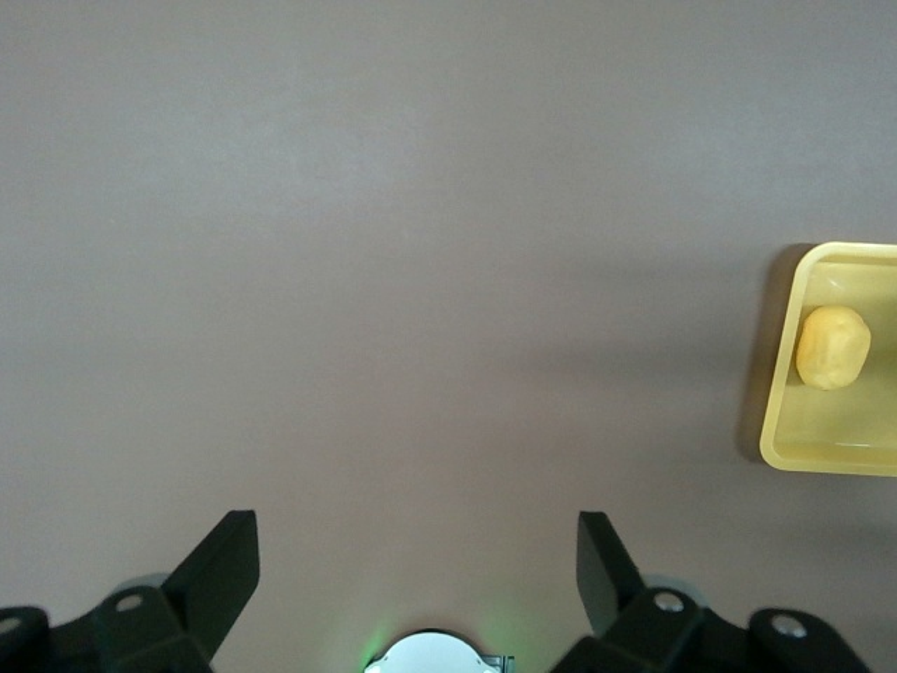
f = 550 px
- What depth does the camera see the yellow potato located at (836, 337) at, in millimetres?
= 557
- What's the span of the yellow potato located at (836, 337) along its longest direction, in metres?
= 0.088
